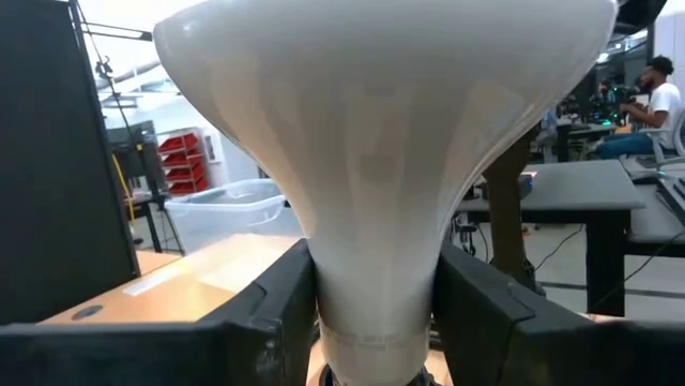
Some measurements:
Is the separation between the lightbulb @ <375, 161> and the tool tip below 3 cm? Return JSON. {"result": false}
